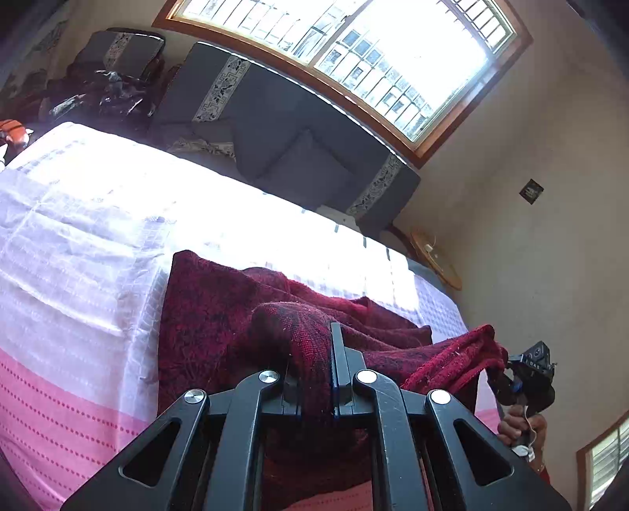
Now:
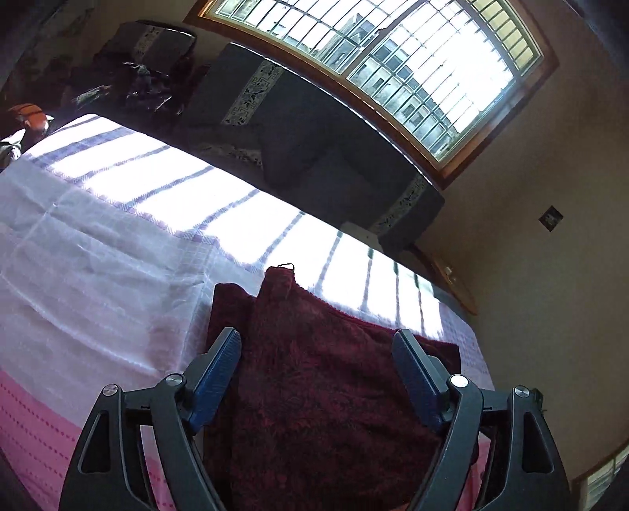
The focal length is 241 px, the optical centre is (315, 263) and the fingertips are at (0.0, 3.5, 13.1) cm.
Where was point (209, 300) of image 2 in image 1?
[168, 268]
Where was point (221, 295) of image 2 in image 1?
[176, 261]
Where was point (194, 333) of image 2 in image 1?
[154, 296]
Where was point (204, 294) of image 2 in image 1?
[164, 264]
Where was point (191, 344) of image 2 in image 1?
[150, 306]
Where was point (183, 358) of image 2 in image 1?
[142, 317]
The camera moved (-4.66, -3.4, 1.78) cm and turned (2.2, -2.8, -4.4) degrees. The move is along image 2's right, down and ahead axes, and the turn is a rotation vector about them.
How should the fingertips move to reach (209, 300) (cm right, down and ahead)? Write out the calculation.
Match in image 1: (168, 268)
Lens distortion: too large to triangulate
Estimated depth ≈ 23.2 cm
Right of the camera ≈ -11.0 cm
Down from the camera ≈ 3.8 cm
From the fingertips = (right, down, depth) - fingertips = (-11.0, 3.8, 23.2) - (0.0, 3.5, 13.1) = (-11.0, 0.3, 10.1) cm
If I closed now, would that point be between the fingertips? no
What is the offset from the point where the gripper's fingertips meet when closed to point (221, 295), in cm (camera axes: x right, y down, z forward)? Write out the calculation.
Match in image 1: (176, 261)
Lens distortion: too large to triangulate
Estimated depth ≈ 21.5 cm
Right of the camera ≈ -8.9 cm
Down from the camera ≈ 3.0 cm
From the fingertips = (right, down, depth) - fingertips = (-8.9, 3.0, 21.5) - (0.0, 3.5, 13.1) = (-8.9, -0.5, 8.4) cm
If I closed now, would that point be between the fingertips? no
